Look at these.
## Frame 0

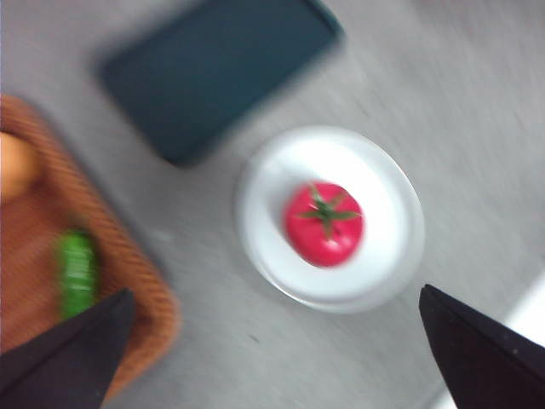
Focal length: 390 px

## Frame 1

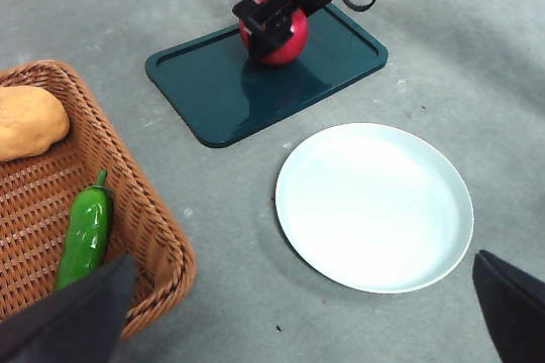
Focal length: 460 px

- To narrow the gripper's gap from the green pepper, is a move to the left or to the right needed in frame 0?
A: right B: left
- B: left
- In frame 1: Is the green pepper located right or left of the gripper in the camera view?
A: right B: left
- B: left
